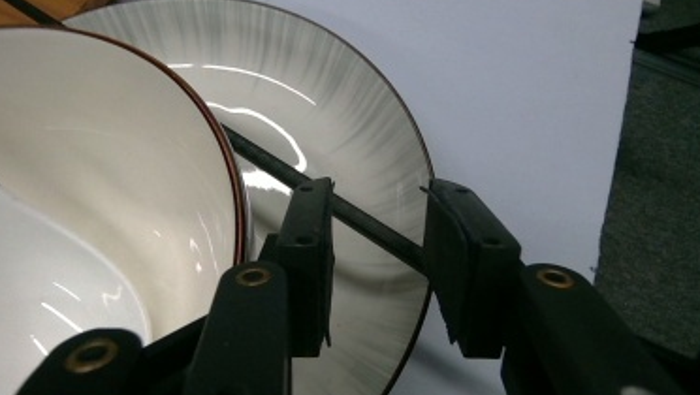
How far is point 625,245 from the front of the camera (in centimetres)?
80.7

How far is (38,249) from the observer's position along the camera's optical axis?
109mm

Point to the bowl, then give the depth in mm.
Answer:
[87, 160], 129 mm

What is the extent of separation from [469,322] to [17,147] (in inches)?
5.08

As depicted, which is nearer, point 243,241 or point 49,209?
point 243,241

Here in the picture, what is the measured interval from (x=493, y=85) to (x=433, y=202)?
11.6 cm

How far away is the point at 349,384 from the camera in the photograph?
116 millimetres

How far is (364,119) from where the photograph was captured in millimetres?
151

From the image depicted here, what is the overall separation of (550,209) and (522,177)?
0.017 meters

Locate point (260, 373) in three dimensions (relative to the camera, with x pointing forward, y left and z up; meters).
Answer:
(0.051, 0.011, -0.022)

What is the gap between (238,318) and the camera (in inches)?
2.36

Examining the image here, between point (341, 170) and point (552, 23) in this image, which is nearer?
point (341, 170)

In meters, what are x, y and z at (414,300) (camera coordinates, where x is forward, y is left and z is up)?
(0.123, -0.019, -0.031)

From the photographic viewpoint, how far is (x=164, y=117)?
105 millimetres

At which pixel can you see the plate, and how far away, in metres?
(322, 85), 0.159 metres

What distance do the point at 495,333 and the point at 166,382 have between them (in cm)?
5.8

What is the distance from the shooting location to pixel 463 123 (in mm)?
179

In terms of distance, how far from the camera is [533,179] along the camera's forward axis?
0.558 feet

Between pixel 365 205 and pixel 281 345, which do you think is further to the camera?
pixel 365 205
